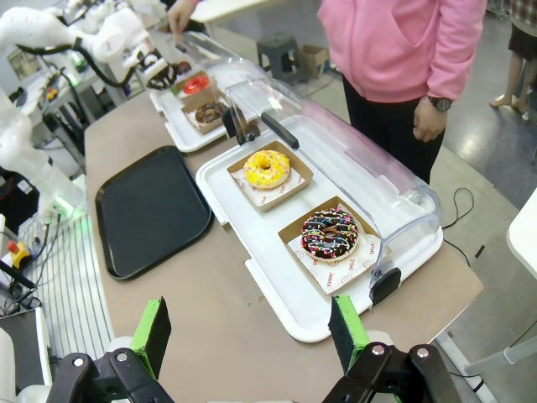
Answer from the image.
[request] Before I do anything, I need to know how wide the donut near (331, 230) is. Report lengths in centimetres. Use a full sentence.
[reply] The real-world width of the donut near (331, 230) is close to 9.2 cm.
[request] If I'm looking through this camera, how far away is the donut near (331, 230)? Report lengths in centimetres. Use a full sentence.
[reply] The donut near (331, 230) sits 48.3 cm from the camera.
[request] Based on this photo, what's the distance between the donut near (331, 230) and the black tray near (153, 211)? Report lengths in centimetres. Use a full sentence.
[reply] A straight line from the donut near (331, 230) to the black tray near (153, 211) would be 40.6 cm long.
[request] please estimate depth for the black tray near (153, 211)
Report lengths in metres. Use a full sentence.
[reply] Relative to the camera, the black tray near (153, 211) sits at a depth of 0.662 m.
